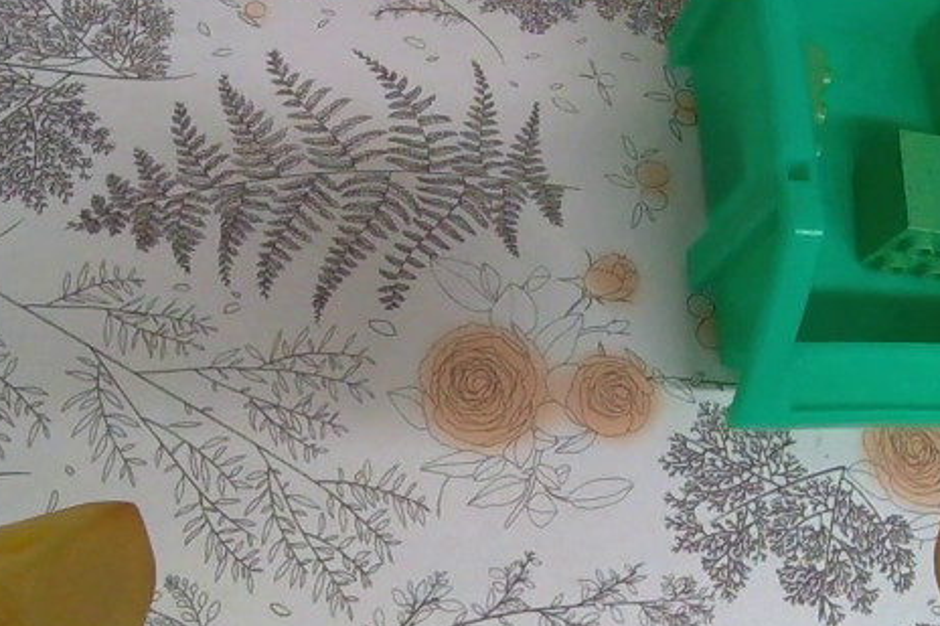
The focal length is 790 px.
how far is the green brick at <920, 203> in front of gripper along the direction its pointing 0.17 meters
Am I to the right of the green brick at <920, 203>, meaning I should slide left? no
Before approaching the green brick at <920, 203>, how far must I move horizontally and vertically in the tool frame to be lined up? right 0.13 meters, down 0.03 meters
